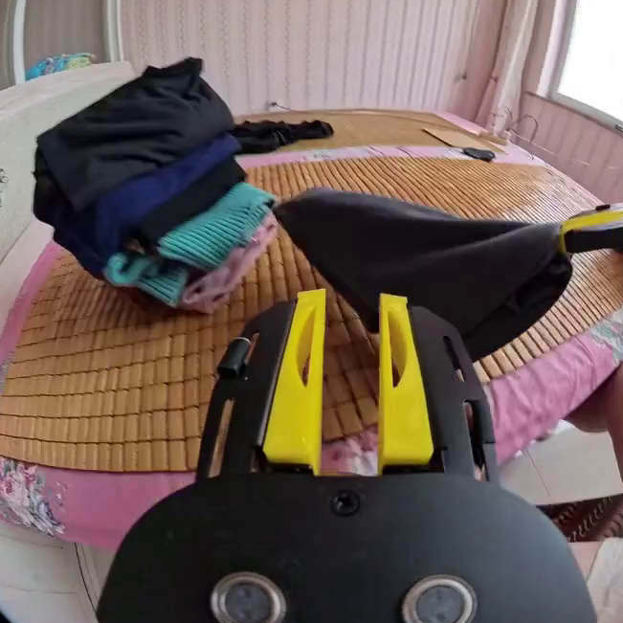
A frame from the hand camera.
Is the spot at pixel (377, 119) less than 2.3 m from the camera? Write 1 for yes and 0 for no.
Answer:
1
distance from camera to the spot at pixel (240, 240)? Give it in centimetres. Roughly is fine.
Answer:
~36 cm
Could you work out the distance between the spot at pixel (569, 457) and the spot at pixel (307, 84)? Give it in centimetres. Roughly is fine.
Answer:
~236 cm
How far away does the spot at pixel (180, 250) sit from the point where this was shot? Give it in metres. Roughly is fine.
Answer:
~0.31 m
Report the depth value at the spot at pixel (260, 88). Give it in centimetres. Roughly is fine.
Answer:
~132 cm
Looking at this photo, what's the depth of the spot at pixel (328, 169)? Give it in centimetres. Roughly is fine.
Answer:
~76 cm
